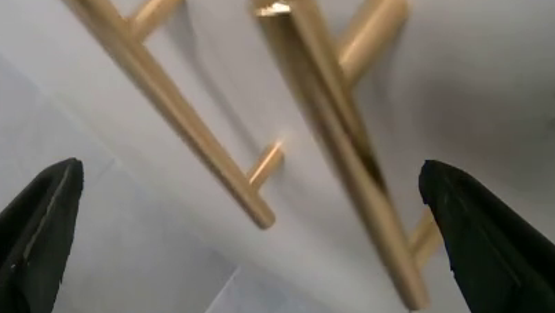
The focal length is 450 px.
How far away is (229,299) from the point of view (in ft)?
2.79

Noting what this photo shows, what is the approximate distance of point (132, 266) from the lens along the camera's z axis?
68.8 cm

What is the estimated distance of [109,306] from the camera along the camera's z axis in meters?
0.67

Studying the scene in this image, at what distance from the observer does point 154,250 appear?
0.71 m

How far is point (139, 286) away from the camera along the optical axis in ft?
2.33

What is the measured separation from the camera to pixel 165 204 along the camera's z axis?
0.70 metres

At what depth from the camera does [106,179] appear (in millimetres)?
616

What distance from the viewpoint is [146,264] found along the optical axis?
27.89 inches

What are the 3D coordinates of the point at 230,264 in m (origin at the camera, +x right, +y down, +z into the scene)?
(-0.092, 0.209, 0.860)

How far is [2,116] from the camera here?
19.36 inches
